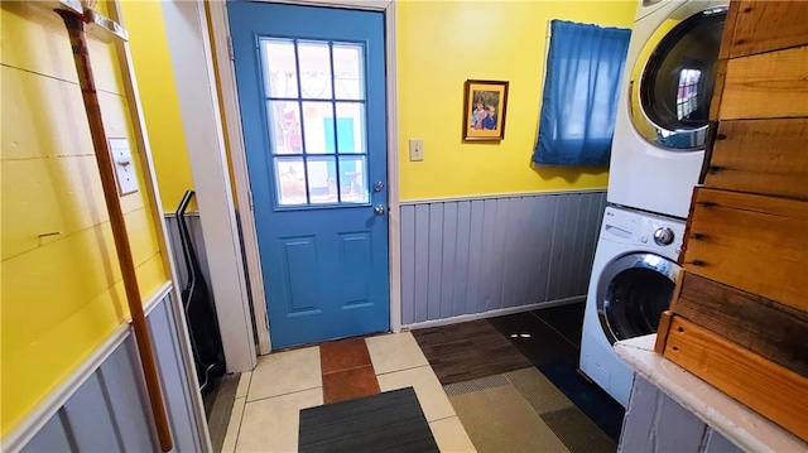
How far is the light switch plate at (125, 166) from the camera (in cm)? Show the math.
Edge pixels: (118, 138), (130, 194)
Real size ≈ 14.9 cm
Size in pixels = sqrt((130 - 118)^2 + (194 - 138)^2) = 57 px
Focal length ≈ 330 px
Distance from the camera = focal length * real size / size in pixels = 330 * 14.9 / 57 = 86.3 cm
